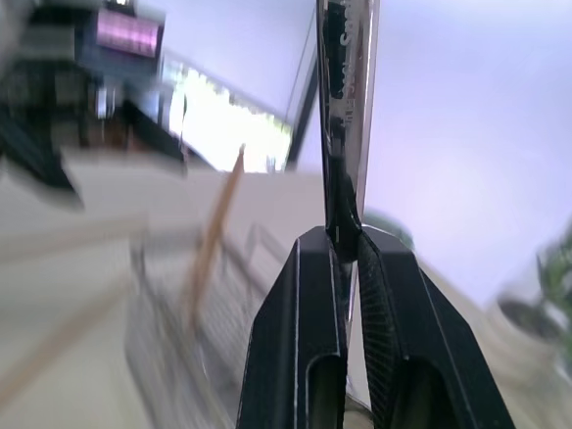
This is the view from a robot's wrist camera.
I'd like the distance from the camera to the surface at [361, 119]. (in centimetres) 8.6 centimetres
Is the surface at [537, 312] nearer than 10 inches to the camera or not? no
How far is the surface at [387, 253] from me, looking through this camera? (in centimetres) 7.8 centimetres
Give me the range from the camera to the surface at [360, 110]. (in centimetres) 8.6 centimetres
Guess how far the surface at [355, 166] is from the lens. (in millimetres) 89 millimetres
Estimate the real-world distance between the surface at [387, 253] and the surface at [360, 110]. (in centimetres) 3.2 centimetres
